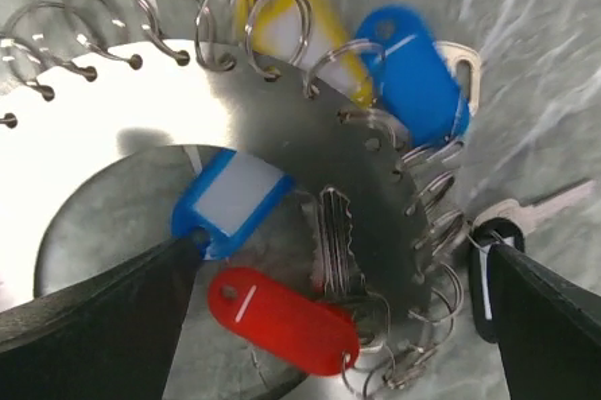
<question>The silver key at (527, 217) is the target. Which way does the red-headed key at (309, 333) have to move in the image to reach it, right or left?</question>
<answer>right</answer>
<question>From the camera's view, to reach the silver key at (527, 217), which way must the blue-headed key at (417, 86) travel horizontally?</question>
<answer>right</answer>
<question>If we drive the gripper forward 0.8 inches, do the fingertips go past the point where they'd be even with the blue-headed key at (417, 86)? Yes or no?</question>
<answer>no</answer>
<question>Moving the gripper 3 inches ahead, are its fingertips carried past the silver key at (527, 217)? Yes or no?</question>
<answer>yes</answer>
<question>To put the red-headed key at (309, 333) at the blue-headed key at (417, 86), which way in the frame must it move? Answer with up or down.</question>
<answer>up</answer>
